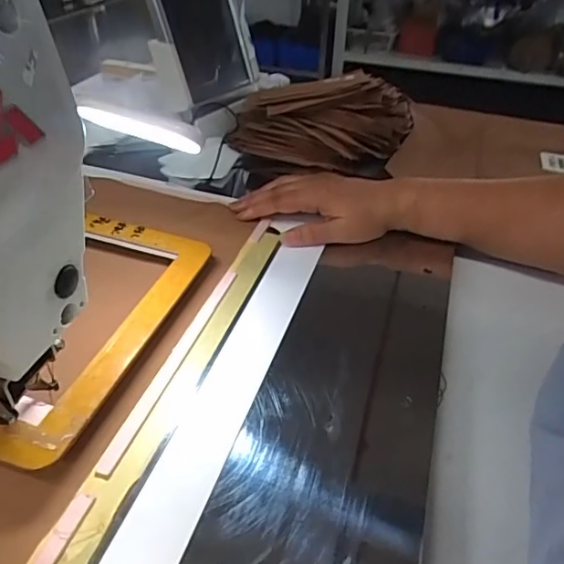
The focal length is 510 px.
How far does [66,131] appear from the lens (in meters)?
0.241

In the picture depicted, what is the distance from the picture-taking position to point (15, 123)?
0.211 metres

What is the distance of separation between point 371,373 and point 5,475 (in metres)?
0.247

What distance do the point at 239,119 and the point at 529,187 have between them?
375 millimetres

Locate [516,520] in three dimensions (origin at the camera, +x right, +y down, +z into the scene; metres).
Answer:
(0.135, 0.137, 0.294)

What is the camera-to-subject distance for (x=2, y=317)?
9.37 inches

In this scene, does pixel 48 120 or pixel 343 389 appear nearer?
pixel 48 120

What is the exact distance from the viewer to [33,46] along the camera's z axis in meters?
0.214

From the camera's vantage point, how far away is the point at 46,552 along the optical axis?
0.271 metres

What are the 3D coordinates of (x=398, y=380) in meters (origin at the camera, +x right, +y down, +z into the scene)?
(0.085, 0.072, 0.374)

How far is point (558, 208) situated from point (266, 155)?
33.5cm

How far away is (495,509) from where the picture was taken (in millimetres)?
302

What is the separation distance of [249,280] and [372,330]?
0.390ft

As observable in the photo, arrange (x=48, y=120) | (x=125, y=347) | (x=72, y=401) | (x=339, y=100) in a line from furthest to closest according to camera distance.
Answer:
(x=339, y=100) → (x=125, y=347) → (x=72, y=401) → (x=48, y=120)

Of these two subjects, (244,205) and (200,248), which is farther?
(244,205)

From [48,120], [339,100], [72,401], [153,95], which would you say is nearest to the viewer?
[48,120]

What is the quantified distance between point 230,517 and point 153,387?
0.348ft

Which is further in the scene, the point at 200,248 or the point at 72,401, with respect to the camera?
the point at 200,248

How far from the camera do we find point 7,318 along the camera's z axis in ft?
0.796

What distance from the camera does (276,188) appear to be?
52.7 cm

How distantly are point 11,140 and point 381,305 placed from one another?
1.016 feet

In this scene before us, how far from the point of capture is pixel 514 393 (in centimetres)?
36.7

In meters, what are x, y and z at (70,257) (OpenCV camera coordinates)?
(-0.114, -0.013, 0.276)
